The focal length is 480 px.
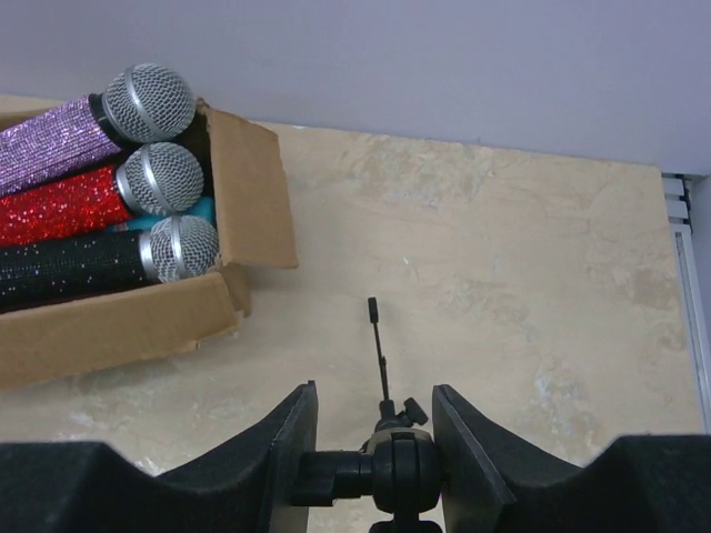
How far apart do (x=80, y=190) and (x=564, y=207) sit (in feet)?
1.442

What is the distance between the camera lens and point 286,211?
379mm

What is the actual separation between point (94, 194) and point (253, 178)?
4.14 inches

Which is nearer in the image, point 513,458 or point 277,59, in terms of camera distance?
point 513,458

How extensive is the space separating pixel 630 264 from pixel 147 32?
19.97 inches

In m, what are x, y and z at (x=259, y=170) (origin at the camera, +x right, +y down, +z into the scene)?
(-0.072, -0.073, 0.371)

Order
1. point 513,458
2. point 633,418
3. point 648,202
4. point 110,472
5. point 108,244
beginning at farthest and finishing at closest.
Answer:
point 648,202 → point 633,418 → point 108,244 → point 513,458 → point 110,472

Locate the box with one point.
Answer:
[59,334]

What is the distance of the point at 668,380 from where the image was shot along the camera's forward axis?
0.442 meters

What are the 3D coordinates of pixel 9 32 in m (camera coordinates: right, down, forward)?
(-0.302, -0.205, 0.438)

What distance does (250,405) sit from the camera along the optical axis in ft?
1.373

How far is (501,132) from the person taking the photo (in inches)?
19.77

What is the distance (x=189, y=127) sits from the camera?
0.358 m

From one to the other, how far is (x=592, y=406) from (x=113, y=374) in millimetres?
428

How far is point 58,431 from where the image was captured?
1.329 ft

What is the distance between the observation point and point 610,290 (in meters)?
0.470

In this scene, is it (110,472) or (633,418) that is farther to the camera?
(633,418)

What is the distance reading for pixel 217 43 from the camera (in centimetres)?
42.6
